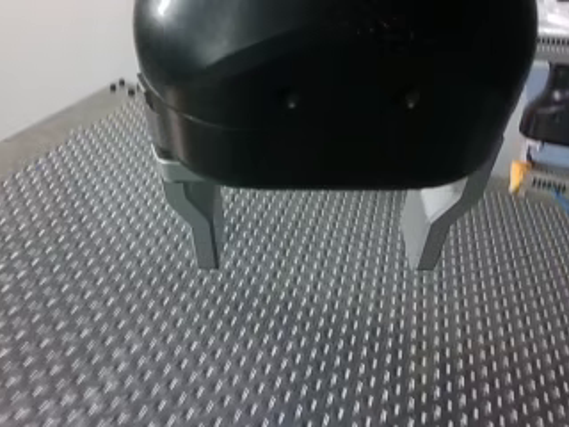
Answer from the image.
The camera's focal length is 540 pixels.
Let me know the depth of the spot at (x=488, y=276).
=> Around 23 inches.
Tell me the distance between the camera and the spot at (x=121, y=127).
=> 29 inches.
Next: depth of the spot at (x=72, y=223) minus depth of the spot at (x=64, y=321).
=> The spot at (x=72, y=223) is farther by 4 inches.
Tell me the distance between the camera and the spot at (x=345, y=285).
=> I'd say 20 inches.
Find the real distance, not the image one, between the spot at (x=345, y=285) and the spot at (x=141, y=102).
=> Close to 18 inches.
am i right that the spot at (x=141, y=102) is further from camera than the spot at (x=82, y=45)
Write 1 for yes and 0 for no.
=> 0
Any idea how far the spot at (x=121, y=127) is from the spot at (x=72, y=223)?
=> Roughly 9 inches in a straight line.
